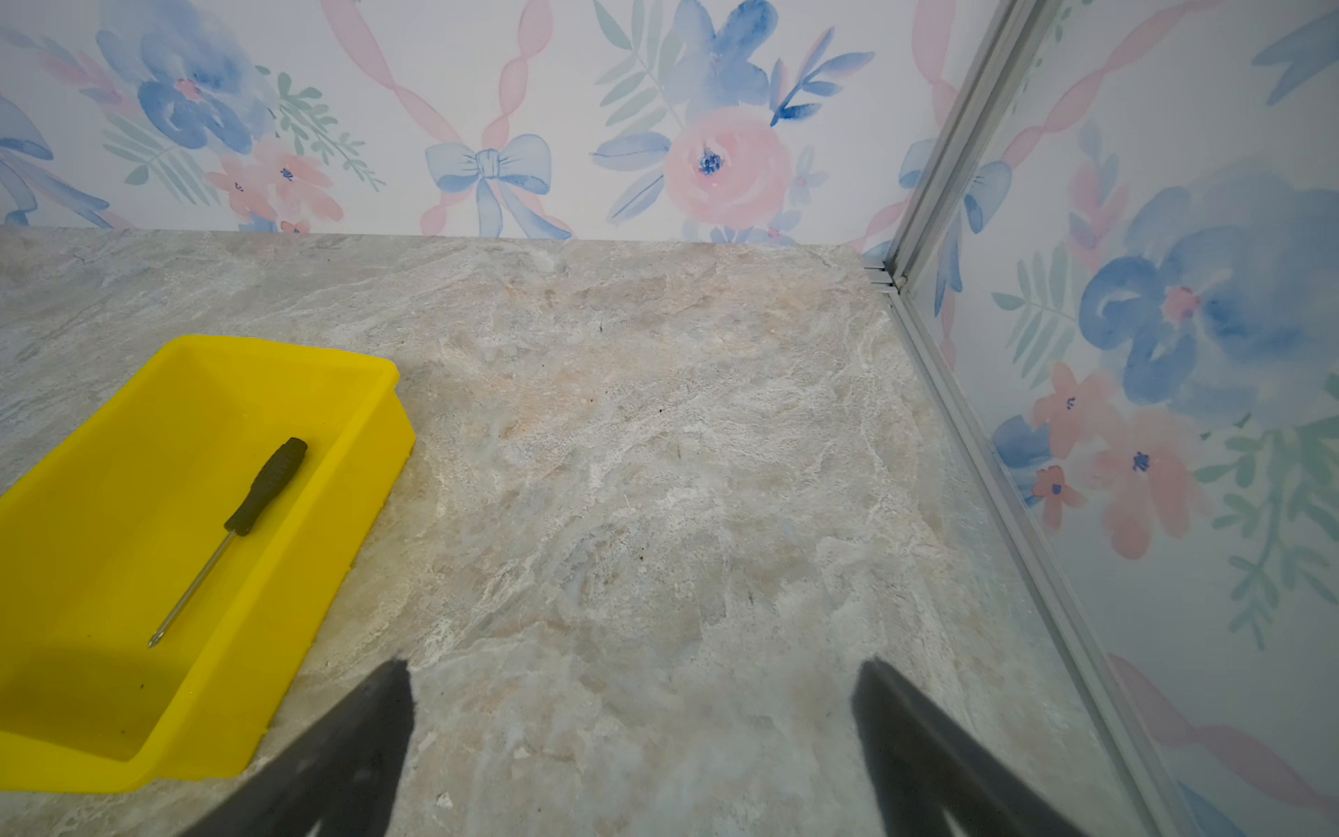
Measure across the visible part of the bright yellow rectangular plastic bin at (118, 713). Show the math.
Real size ≈ 27.1 cm
Edges: (207, 337), (207, 776)
Apparent size = 776 − 337 = 439 px
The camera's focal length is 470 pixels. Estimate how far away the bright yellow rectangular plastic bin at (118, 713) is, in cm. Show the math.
Distance = focal length × real size ÷ apparent size = 470 × 27.1 ÷ 439 = 29.0 cm
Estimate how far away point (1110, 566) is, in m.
0.34
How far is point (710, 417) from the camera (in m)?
0.41
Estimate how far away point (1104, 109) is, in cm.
35.4
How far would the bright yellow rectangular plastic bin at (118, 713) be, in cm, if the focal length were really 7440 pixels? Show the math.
Distance = focal length × real size ÷ apparent size = 7440 × 27.1 ÷ 439 = 459.3 cm
